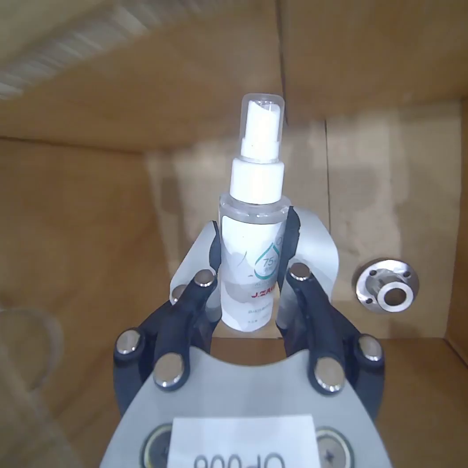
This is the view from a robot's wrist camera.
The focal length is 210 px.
Question: What does the round metal flange measure across? Measure in centimeters. Answer in JSON.
Answer: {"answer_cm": 5.8}

Question: Of the round metal flange and the small spray bottle, which sits deeper in the scene? Answer in JSON.
Answer: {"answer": "round metal flange"}

Question: How far from the small spray bottle near (255, 176) is the round metal flange near (387, 286)? Measure in centimeters. Answer in JSON.
Answer: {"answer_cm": 15.8}

